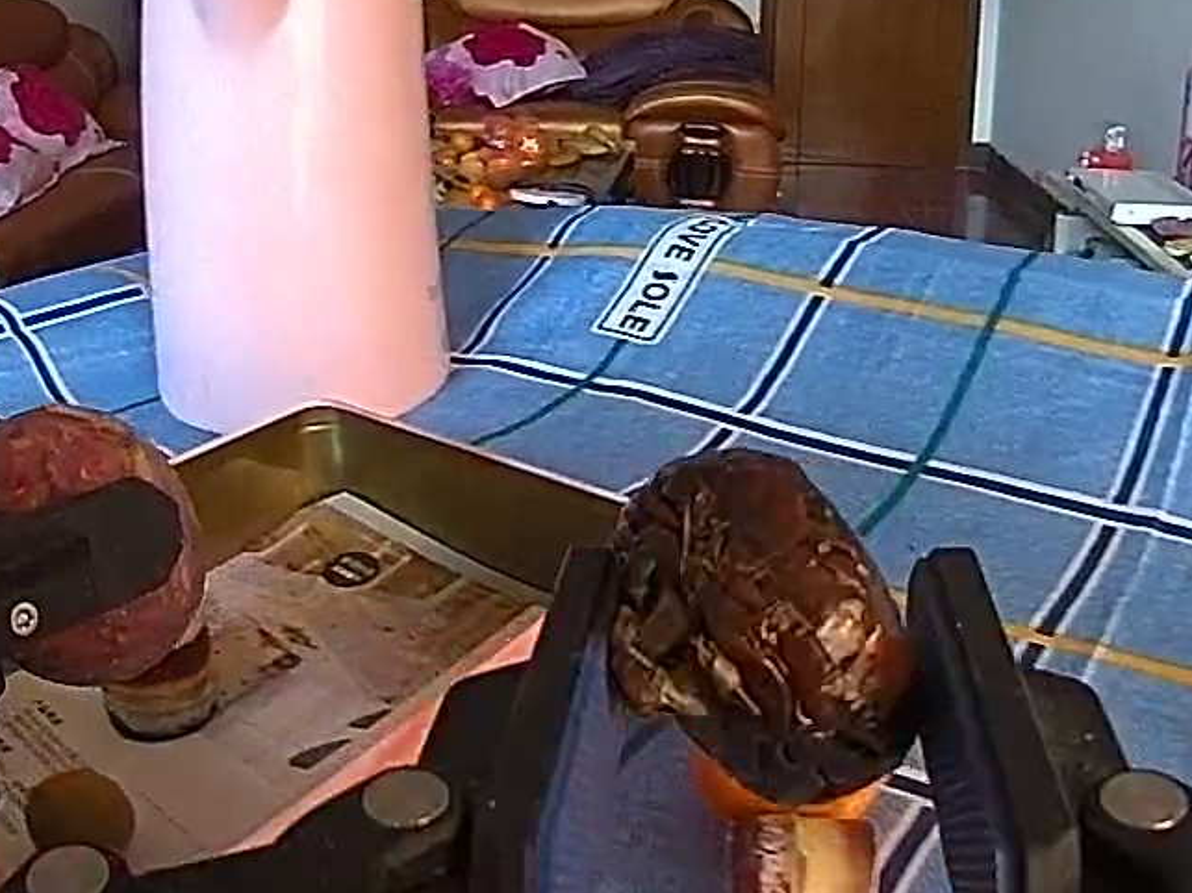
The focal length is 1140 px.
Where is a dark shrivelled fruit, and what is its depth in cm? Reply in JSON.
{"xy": [751, 628], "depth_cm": 9.7}
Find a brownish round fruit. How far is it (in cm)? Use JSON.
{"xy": [52, 452], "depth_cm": 16.4}
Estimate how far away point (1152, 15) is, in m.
2.934
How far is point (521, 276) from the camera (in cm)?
56.8
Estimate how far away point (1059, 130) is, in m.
3.727
